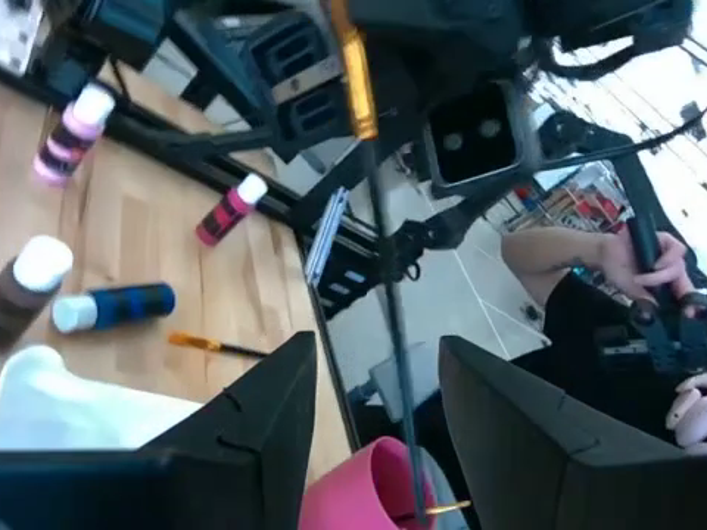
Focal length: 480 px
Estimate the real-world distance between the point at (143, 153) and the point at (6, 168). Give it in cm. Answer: Around 17.7 cm
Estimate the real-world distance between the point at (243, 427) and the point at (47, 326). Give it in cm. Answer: Around 37.0 cm
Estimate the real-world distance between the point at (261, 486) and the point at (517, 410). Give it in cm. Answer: Around 3.8 cm
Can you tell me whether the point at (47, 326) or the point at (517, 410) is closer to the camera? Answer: The point at (517, 410)
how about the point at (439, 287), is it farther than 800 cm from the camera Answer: No
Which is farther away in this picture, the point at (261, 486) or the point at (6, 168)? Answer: The point at (6, 168)
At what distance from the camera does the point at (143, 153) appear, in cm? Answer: Around 57.4 cm
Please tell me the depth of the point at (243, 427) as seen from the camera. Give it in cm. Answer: Around 6.3 cm
